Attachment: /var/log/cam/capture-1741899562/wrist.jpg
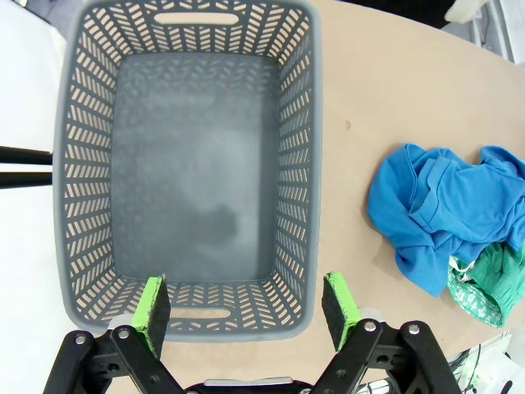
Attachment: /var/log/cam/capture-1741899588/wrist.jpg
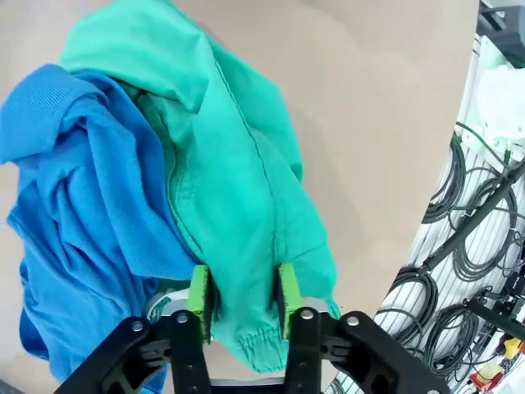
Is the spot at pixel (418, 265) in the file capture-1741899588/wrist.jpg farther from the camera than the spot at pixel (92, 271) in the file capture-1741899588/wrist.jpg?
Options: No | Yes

Yes

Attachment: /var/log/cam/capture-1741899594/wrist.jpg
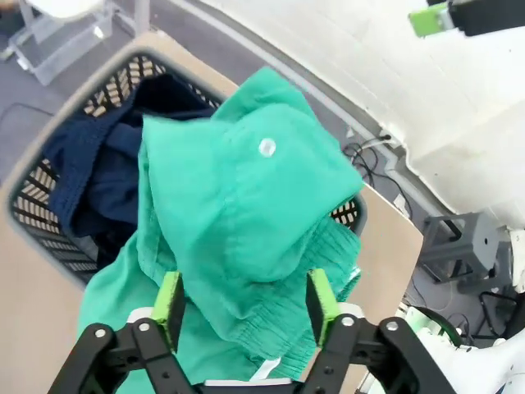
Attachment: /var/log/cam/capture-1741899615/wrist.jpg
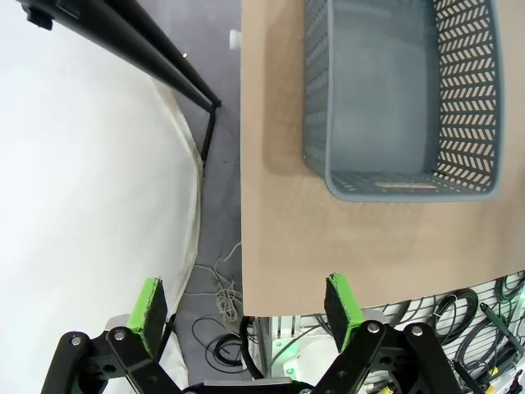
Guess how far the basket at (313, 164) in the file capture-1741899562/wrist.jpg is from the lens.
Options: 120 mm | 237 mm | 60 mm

237 mm

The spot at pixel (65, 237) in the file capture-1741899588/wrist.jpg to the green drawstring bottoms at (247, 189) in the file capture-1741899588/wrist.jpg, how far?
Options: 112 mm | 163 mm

112 mm

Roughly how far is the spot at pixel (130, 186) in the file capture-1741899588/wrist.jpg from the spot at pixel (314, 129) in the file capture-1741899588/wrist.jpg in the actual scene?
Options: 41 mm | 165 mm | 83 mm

165 mm

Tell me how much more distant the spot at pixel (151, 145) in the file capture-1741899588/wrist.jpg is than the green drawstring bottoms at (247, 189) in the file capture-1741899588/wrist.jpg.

22 mm.

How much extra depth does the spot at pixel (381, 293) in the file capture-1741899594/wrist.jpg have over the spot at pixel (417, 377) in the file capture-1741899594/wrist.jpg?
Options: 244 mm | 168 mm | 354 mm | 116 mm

354 mm

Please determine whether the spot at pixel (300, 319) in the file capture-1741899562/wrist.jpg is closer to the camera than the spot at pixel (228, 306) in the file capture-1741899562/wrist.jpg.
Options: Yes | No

Yes

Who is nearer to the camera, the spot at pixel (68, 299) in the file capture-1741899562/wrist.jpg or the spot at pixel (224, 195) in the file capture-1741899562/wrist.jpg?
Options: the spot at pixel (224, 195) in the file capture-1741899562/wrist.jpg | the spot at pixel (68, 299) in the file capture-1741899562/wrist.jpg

the spot at pixel (68, 299) in the file capture-1741899562/wrist.jpg

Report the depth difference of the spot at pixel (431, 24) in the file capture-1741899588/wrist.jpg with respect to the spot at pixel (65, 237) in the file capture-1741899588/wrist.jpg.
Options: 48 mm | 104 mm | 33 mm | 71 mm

104 mm

